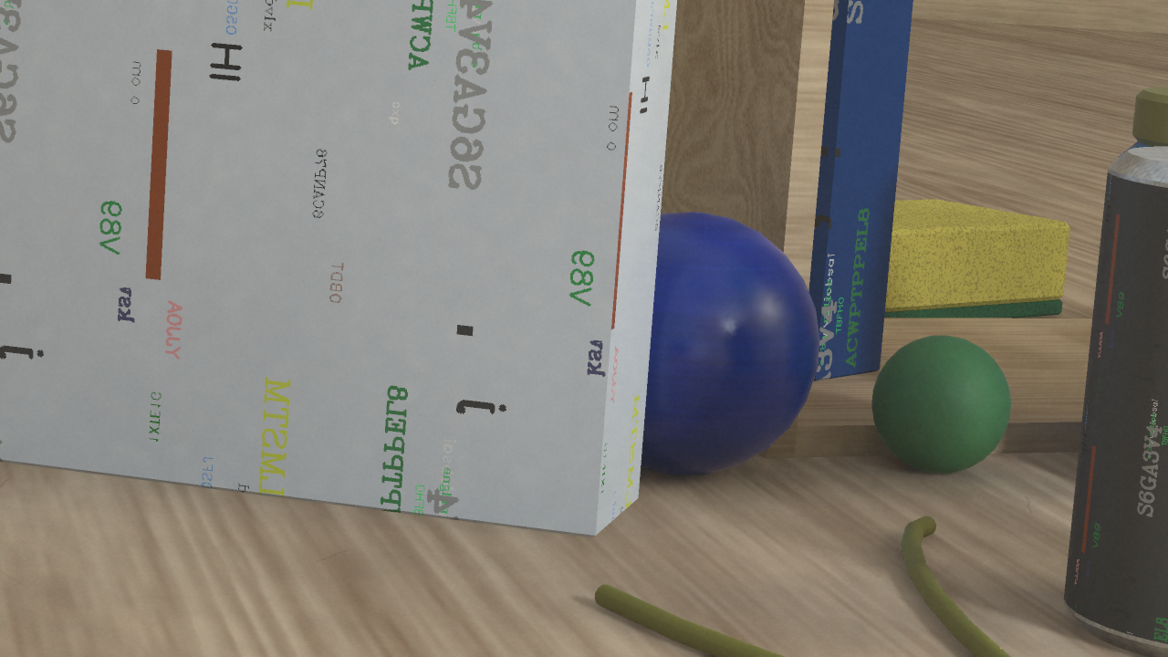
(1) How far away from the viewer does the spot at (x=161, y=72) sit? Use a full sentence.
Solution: From the viewpoint of this photo, the spot at (x=161, y=72) is 0.724m away.
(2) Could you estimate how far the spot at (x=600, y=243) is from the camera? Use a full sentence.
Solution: The spot at (x=600, y=243) is at a depth of 0.703m.
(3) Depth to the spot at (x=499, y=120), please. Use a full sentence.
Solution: The camera's distance to the spot at (x=499, y=120) comes out to 0.705m.
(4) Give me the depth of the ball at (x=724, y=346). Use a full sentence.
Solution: The camera depth at the ball at (x=724, y=346) is 0.760m.
